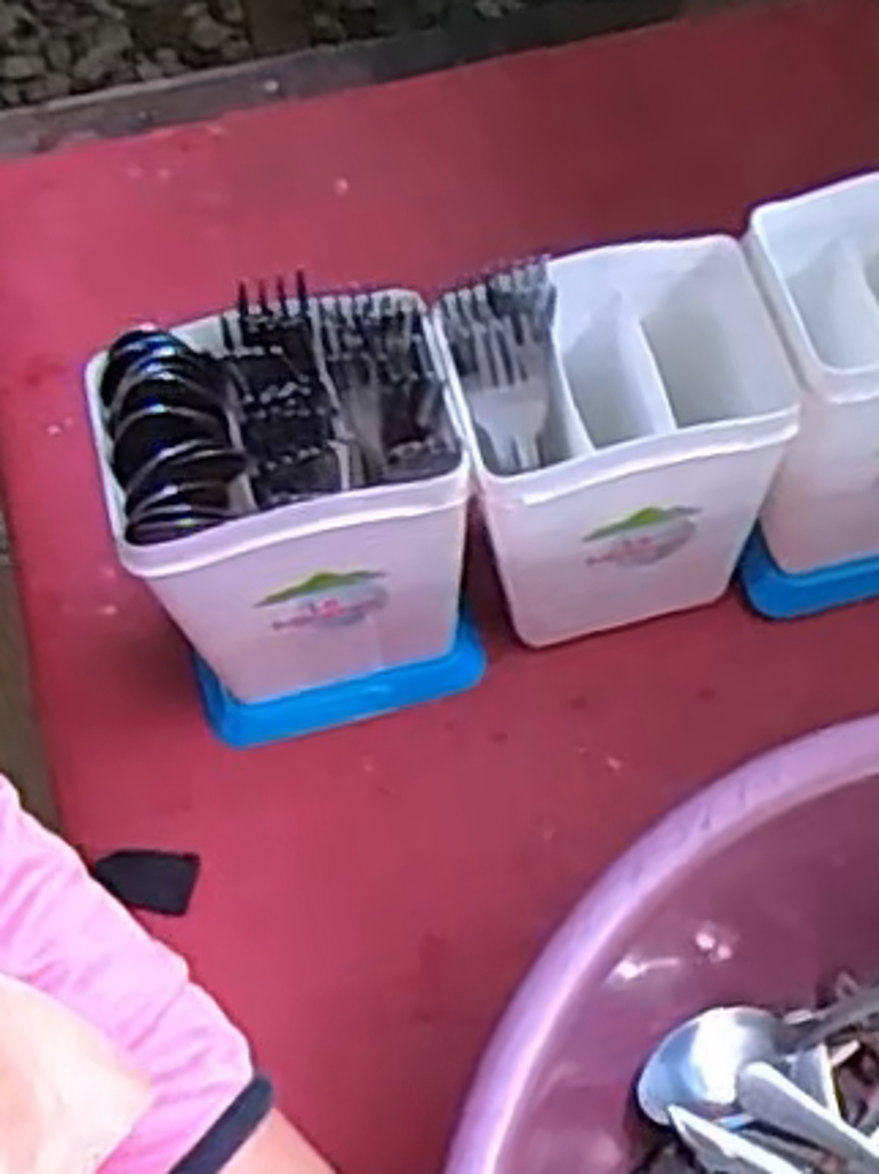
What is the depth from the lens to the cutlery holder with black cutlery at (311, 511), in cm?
59.2
